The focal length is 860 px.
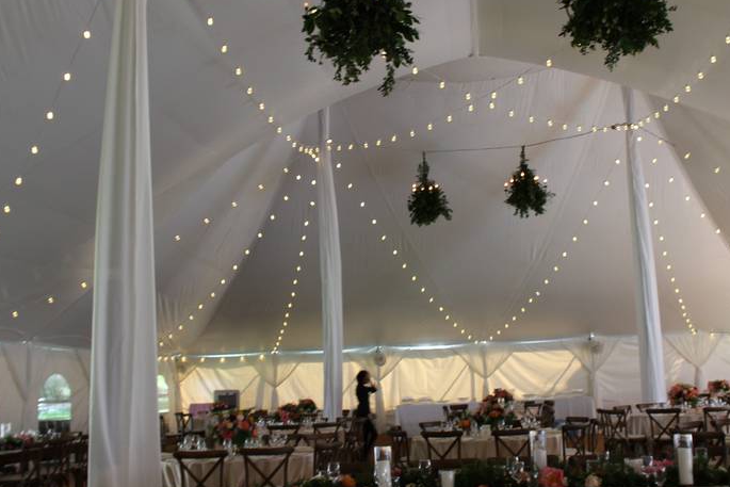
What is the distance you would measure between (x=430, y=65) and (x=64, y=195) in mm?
4642

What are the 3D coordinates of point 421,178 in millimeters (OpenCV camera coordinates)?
(867, -997, 13149)

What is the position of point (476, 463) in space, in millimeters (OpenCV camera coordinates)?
(635, 1242, 4910)

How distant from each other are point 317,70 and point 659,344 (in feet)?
21.8

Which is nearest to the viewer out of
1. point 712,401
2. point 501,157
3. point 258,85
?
point 258,85

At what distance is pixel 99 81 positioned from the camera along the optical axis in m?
7.67

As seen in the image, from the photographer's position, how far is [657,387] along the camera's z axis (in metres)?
12.6

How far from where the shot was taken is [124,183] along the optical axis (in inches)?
191

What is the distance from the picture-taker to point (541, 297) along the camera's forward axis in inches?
654

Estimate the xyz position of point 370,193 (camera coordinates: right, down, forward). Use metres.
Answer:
(0.10, -0.87, 14.97)

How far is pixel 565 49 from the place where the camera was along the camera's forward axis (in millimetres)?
10211

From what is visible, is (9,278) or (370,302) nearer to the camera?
(9,278)

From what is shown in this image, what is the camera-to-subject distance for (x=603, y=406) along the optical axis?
17.8 meters

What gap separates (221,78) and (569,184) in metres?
7.61

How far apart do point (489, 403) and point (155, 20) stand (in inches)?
205

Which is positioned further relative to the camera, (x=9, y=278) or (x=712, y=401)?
(x=712, y=401)

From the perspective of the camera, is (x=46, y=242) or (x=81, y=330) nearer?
(x=46, y=242)

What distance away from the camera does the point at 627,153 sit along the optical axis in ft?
42.5

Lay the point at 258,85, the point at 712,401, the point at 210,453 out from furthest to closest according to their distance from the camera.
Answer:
the point at 712,401 > the point at 258,85 > the point at 210,453

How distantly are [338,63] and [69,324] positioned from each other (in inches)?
345

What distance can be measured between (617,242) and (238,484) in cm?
978

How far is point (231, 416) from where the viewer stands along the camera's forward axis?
836 cm

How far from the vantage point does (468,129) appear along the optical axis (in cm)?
1406
